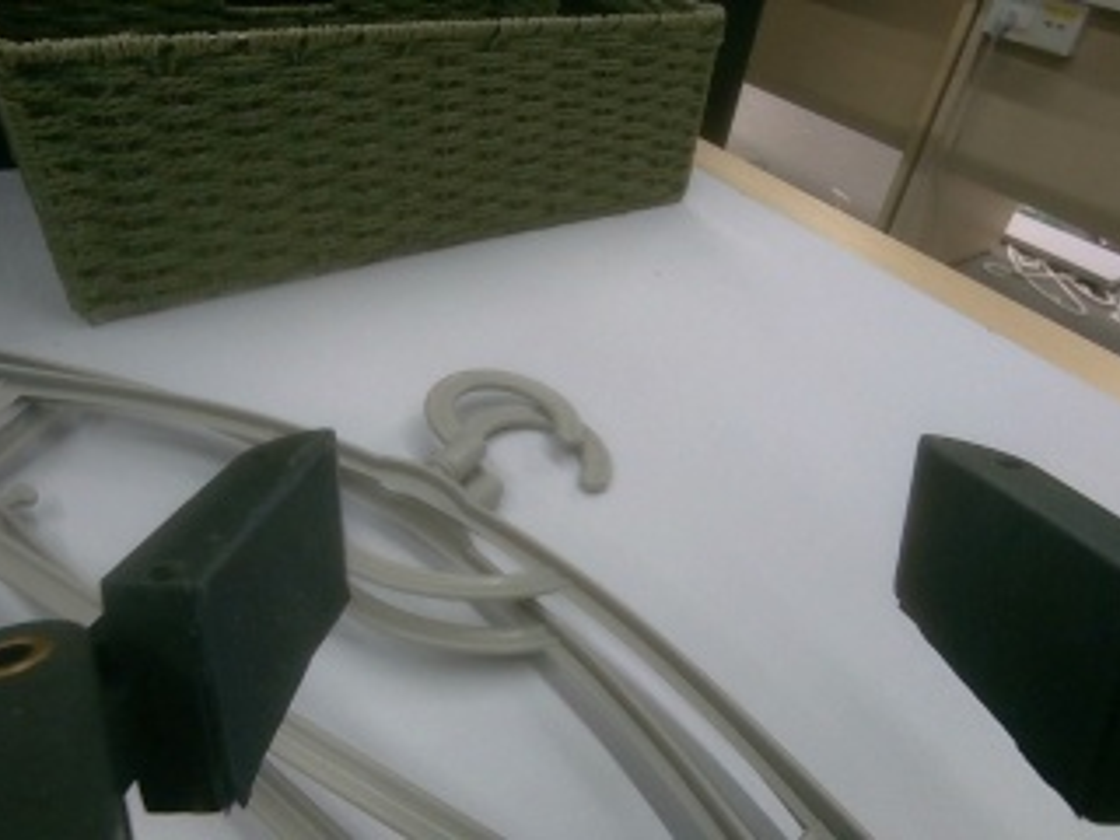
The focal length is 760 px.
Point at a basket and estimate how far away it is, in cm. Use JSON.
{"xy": [337, 141], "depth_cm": 36.6}
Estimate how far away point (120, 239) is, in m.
0.335
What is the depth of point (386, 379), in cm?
34.0
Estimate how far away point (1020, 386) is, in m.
0.390
